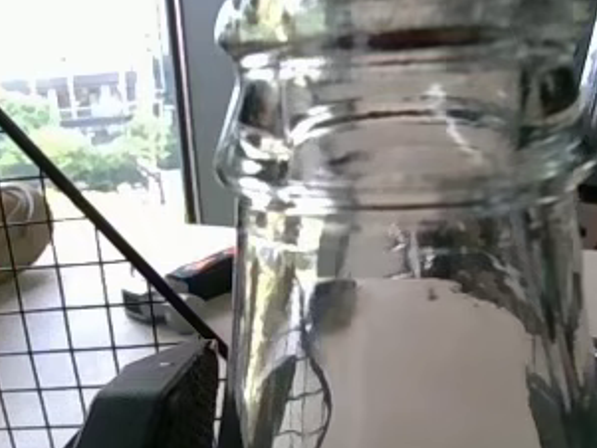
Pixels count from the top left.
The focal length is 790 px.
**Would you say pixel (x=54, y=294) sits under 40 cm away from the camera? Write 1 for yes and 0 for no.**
0

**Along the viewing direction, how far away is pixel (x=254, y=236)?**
Depth: 0.076 m.

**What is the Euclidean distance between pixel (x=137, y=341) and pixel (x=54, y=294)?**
About 0.125 m.

